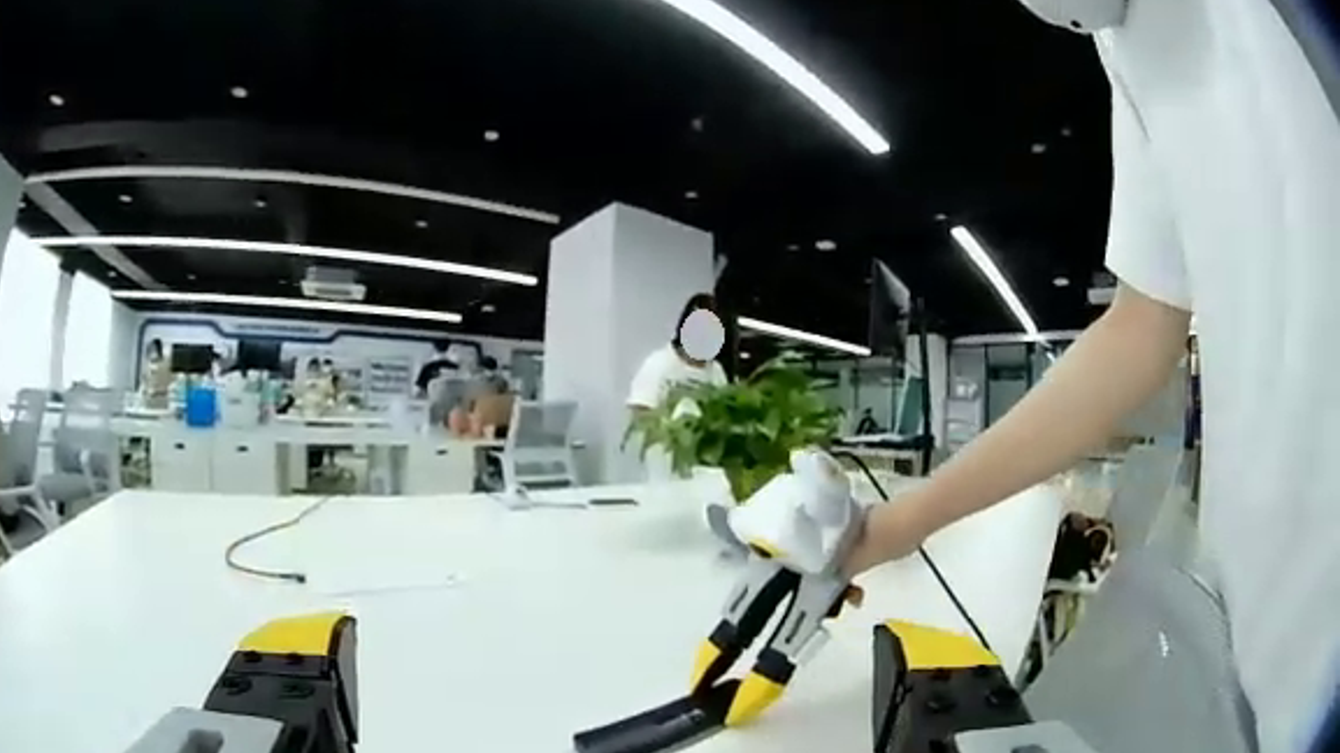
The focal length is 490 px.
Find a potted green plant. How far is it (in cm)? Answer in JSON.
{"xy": [744, 426], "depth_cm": 79.8}
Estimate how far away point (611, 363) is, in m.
3.183
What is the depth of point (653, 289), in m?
3.384
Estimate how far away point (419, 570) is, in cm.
59.7
